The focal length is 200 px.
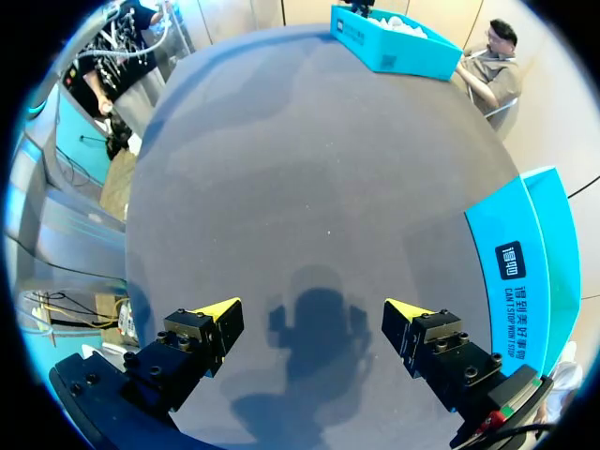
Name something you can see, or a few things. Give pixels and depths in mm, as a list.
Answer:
- counter (309,169): 294 mm

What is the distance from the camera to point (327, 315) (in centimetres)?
24.0

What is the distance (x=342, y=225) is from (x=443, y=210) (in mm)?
177

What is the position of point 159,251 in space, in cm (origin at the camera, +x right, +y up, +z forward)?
(-26.5, -3.7, 26.3)

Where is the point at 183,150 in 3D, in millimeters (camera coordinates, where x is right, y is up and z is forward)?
(-267, 164, 316)

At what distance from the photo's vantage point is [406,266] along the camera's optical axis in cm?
25.3

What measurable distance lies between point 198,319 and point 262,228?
0.204 metres

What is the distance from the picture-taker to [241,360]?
222 millimetres

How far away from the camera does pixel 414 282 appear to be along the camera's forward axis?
0.247m

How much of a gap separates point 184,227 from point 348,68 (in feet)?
1.711

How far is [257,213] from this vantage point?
0.277 metres

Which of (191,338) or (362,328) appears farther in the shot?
(362,328)

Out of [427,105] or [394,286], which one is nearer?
[394,286]

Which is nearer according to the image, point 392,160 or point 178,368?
point 178,368

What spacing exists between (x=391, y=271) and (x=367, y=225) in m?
0.072

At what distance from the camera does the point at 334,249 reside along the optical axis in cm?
26.2

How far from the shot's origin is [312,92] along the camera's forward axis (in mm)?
347

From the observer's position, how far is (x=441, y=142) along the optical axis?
12.32 inches
